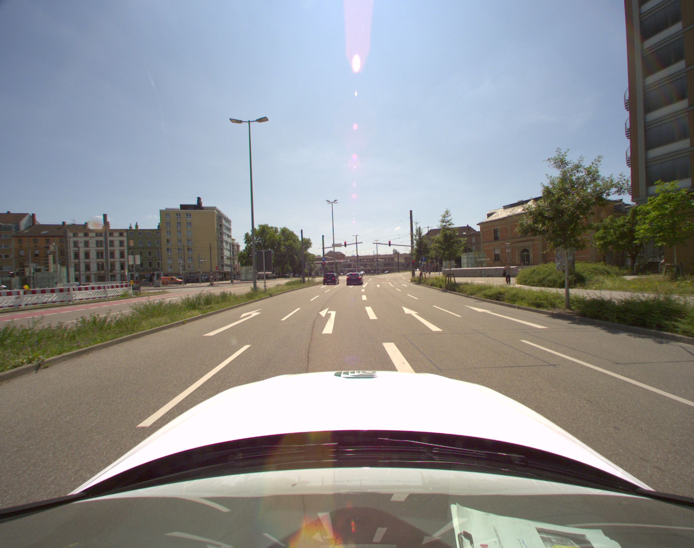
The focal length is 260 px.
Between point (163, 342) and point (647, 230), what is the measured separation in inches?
868

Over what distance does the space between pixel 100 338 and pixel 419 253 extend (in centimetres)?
3010

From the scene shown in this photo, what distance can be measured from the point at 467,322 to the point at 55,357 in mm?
9374

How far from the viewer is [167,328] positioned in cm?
743

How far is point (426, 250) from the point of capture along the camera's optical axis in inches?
1242

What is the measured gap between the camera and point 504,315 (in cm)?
886

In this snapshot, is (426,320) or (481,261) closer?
(426,320)

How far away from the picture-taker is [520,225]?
10.1m

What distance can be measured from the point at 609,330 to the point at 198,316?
12.1m

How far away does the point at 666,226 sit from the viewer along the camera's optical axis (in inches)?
545

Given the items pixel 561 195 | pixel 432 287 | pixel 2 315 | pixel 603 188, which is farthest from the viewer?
pixel 432 287

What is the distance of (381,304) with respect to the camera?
12.3 m

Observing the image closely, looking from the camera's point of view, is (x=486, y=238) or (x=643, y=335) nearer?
(x=643, y=335)

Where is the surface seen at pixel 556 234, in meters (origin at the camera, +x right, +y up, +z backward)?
(7.07, 1.29, -8.96)

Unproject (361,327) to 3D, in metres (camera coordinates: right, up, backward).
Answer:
(0.28, -1.53, -7.39)

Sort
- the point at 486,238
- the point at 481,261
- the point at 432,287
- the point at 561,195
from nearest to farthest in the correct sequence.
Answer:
1. the point at 561,195
2. the point at 432,287
3. the point at 481,261
4. the point at 486,238

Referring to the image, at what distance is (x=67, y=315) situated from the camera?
1190 cm

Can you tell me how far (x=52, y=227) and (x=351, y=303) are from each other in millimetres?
112963

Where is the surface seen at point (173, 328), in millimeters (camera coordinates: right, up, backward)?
(-5195, -1605, -7542)

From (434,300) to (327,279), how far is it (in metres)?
19.8

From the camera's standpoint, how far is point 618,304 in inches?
284

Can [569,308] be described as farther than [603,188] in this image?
Yes

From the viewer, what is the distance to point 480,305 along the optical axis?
11.6 metres
